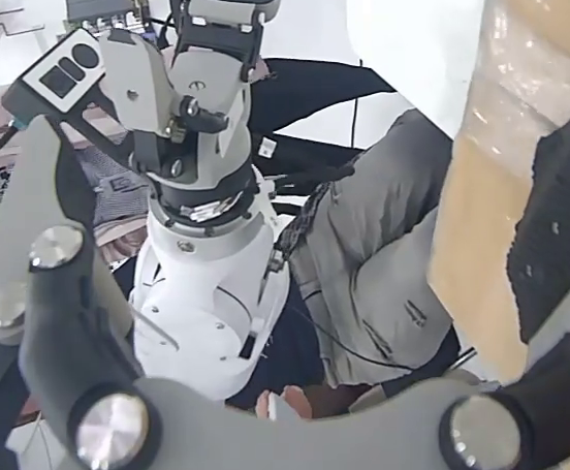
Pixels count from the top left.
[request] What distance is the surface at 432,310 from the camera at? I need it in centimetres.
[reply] 85.7
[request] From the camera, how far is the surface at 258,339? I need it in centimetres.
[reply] 38.9
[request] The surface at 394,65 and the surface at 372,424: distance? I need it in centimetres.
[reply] 48.7
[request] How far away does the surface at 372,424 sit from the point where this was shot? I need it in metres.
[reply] 0.066
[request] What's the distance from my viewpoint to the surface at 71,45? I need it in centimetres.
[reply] 28.6
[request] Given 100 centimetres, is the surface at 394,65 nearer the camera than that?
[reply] yes
